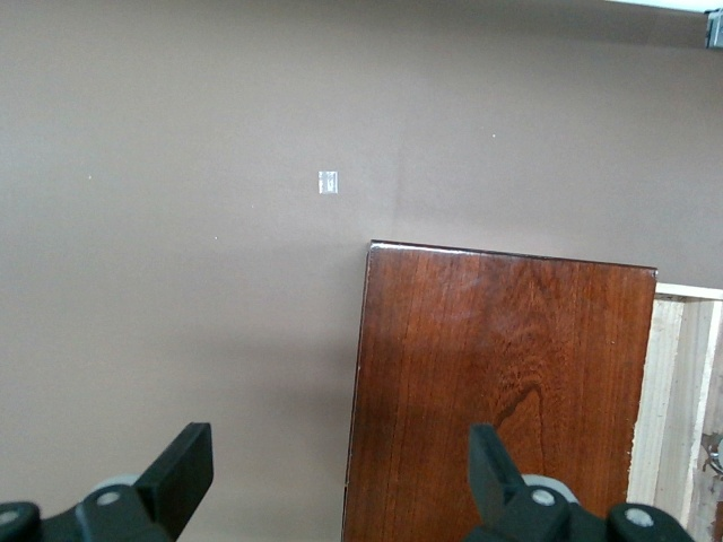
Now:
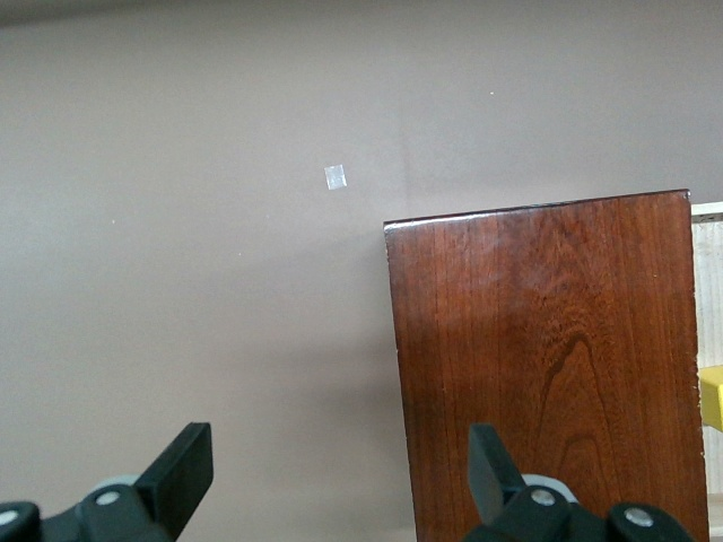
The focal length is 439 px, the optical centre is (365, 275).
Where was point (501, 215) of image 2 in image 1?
[484, 256]
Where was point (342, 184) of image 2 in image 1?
[334, 191]
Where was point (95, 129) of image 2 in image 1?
[92, 79]
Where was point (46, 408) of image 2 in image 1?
out of view
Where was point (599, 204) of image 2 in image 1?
[576, 266]
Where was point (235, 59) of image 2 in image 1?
[252, 44]
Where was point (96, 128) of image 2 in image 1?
[93, 78]
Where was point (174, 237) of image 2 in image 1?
[152, 207]
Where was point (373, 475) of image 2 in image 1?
[306, 483]
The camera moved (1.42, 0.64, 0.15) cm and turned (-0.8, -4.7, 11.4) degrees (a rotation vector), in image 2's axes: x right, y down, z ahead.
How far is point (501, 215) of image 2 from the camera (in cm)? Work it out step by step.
In image 1: (484, 256)
Lens distortion: small
Corrected for the turn = (484, 256) rotated by (0.8, 4.7, -11.4) degrees = (517, 222)
Disparity in x = 517 - 501 = 16 px
Pixels from centre = 517 - 365 = 152 px
Depth = (focal length × move right - pixels from centre × move ahead) / disparity = (439 × 1.42 - 152 × 0.15) / 16 = (623.38 - 22.8) / 16 = 600.58 / 16 = 37.5 cm
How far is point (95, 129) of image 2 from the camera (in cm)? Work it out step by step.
In image 1: (92, 79)
Lens distortion: small
Corrected for the turn = (92, 79) rotated by (0.8, 4.7, -11.4) degrees = (106, 133)
Disparity in x = 106 - 95 = 11 px
Pixels from centre = 106 - 365 = -259 px
Depth = (focal length × move right - pixels from centre × move ahead) / disparity = (439 × 1.42 - (-259) × 0.15) / 11 = (623.38 - (-38.85)) / 11 = 662.23 / 11 = 60.2 cm
